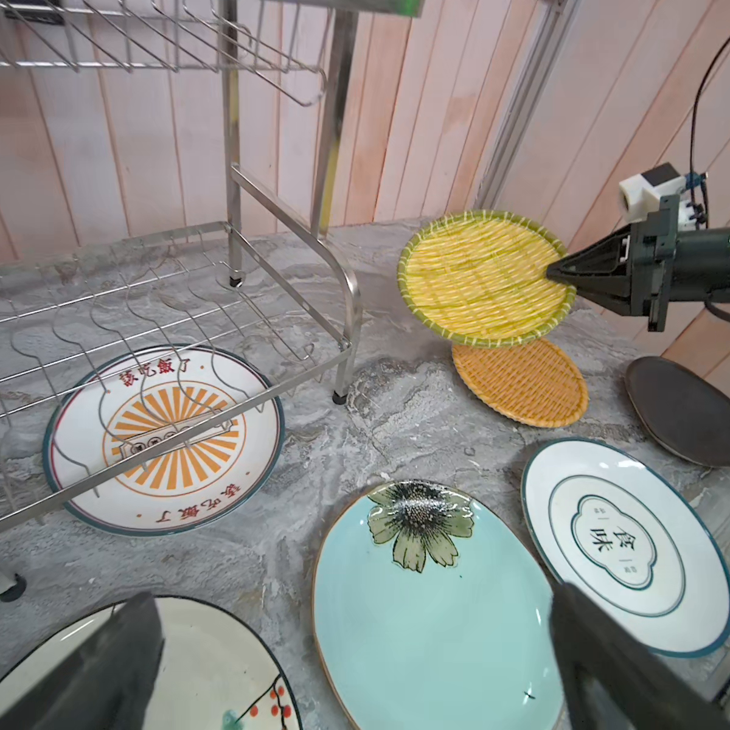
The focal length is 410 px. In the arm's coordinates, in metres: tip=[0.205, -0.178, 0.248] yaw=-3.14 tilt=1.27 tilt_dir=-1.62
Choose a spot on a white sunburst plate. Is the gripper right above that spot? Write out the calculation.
White sunburst plate: at (165, 391)
Spot straight below the gripper: below the image
Error right in the image ≈ -0.156 m
Error up in the image ≈ 0.256 m
Image right, in the arm's axes = (cos(yaw), sin(yaw)) = (cos(-3.14), sin(-3.14)) = (-1.000, -0.002)
Image up, in the arm's axes = (-sin(yaw), cos(yaw)) = (0.002, -1.000)
Move = error right × image right + error up × image up = -0.156 × (-1.000, -0.002) + 0.256 × (0.002, -1.000) = (0.157, -0.256) m
Goal = tip + move = (0.205, -0.178) + (0.157, -0.256) = (0.362, -0.434) m
Distance to move = √(0.157² + (-0.256)²) = 0.300 m
Lined up (within 0.02 m)? 0.300 ≥ 0.02, so no
